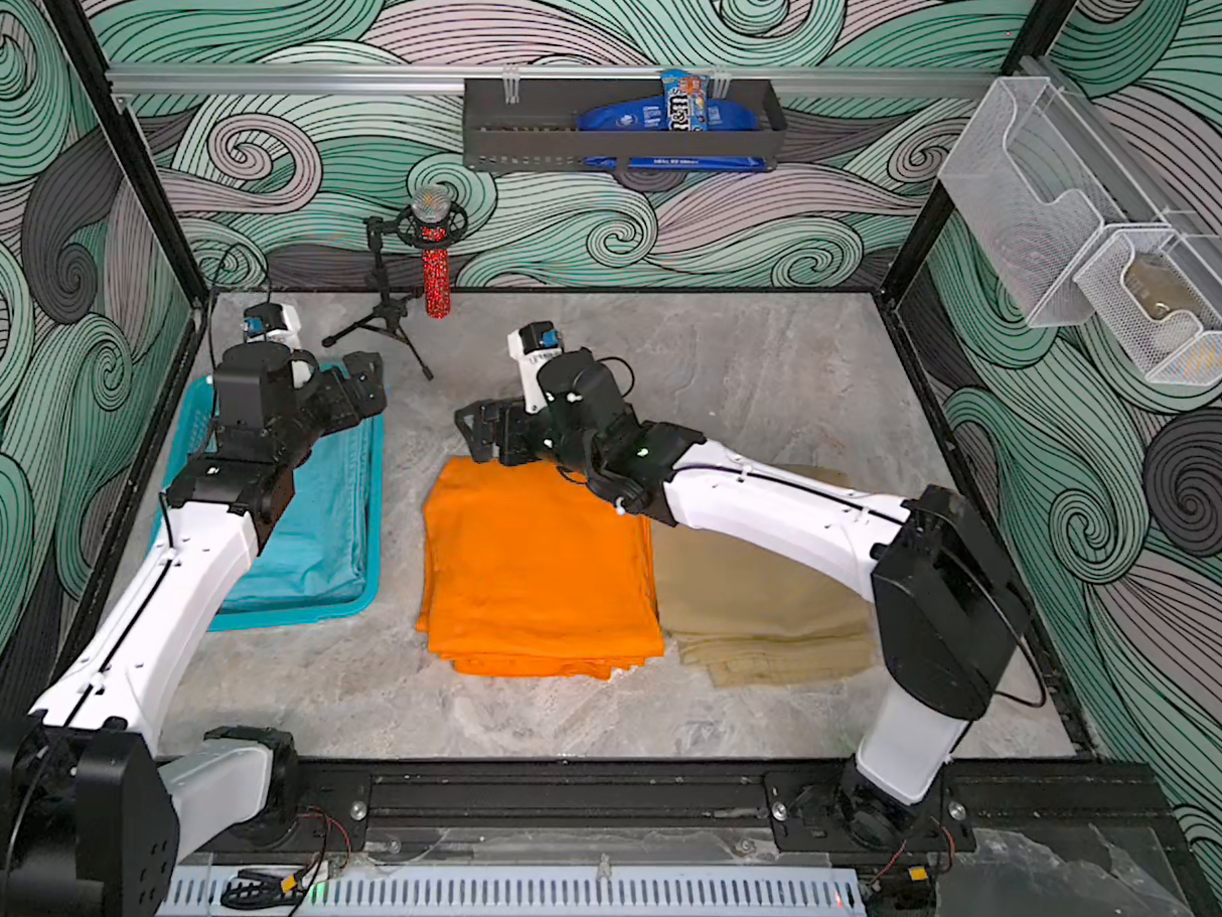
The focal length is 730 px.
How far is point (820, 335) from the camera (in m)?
1.180
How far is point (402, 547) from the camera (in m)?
0.943
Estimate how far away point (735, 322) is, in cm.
119.6
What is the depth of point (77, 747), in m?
0.410
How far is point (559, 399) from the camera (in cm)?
65.2
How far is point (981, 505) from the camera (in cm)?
103.5
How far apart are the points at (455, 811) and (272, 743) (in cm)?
22.7
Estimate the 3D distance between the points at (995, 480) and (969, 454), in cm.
6.1
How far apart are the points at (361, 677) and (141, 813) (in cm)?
44.8
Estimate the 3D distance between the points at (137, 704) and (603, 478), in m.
0.385
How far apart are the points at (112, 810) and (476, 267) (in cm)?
92.8
